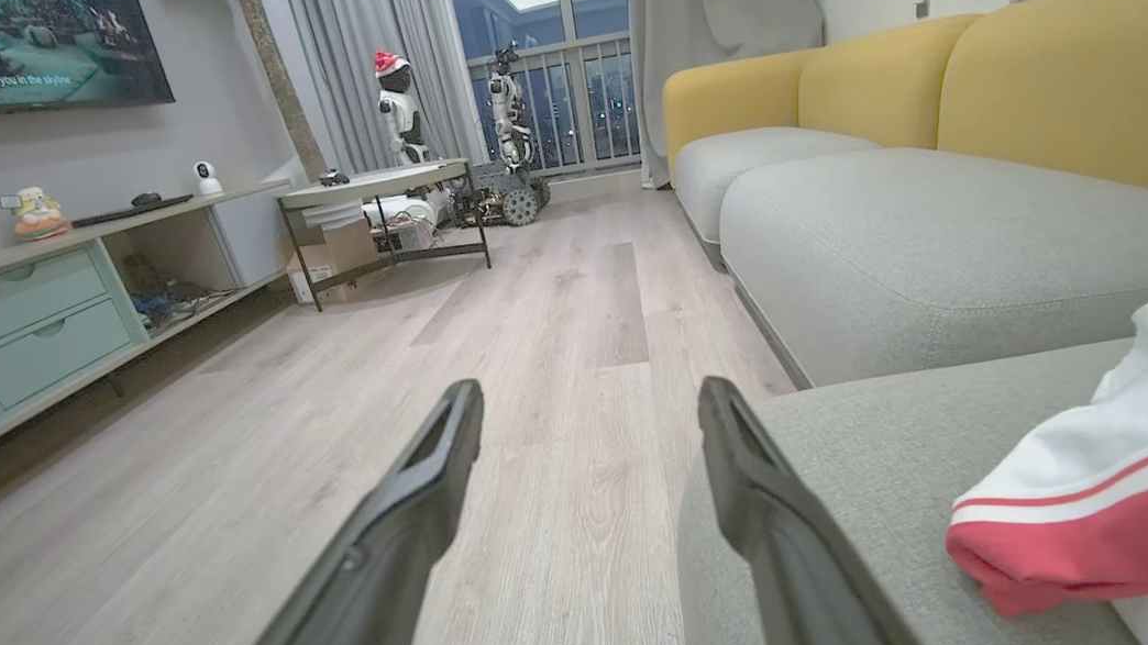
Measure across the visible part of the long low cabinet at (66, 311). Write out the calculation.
Actual span ≈ 36.6 cm
Edge pixels: (28, 245), (103, 375)
Span in the image = sqrt((103 - 28)^2 + (375 - 245)^2) = 150 px
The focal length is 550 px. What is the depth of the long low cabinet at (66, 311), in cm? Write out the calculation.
Distance from the camera = focal length * actual span / span in the image = 550 * 36.6 / 150 = 134.2 cm
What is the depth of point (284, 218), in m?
2.058
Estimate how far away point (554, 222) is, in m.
3.006
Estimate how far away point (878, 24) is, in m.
2.296
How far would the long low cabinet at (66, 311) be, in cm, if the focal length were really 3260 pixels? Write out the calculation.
Distance from the camera = focal length * actual span / span in the image = 3260 * 36.6 / 150 = 795.4 cm
